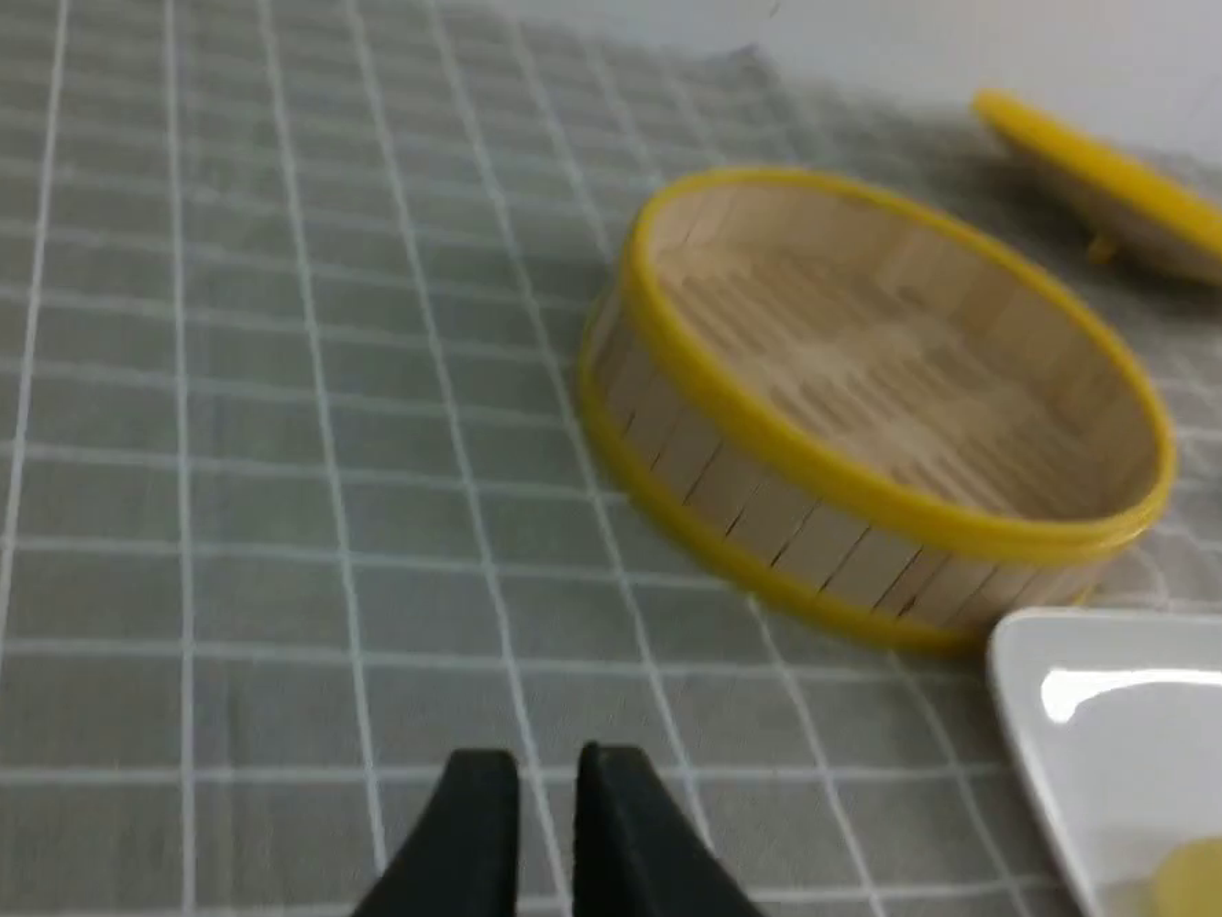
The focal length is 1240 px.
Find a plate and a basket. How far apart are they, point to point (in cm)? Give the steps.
Plate: pixel (1188, 719), depth ≈ 45.5 cm
Basket: pixel (876, 417), depth ≈ 48.6 cm
Gap across the image ≈ 15.3 cm
Depth gap = 48.6 − 45.5 = 3.1 cm
Distance = √(gap across the image² + depth gap²) = √(15.3² + 3.1²) = 15.6 cm
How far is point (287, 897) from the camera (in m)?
0.31
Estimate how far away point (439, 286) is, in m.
0.52
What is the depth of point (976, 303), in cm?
55.7
